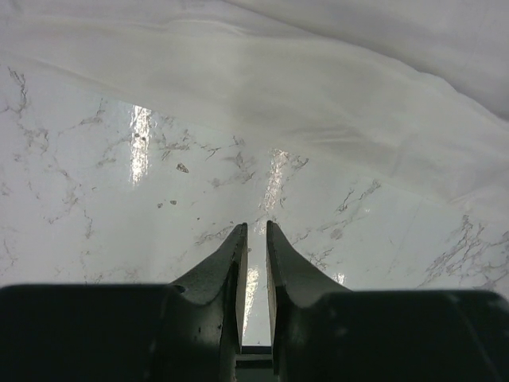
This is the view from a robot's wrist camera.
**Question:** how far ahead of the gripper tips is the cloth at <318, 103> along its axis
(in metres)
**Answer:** About 0.138 m along the axis.

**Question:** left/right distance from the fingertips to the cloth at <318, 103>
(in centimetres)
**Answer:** 5.1 cm right, roughly.

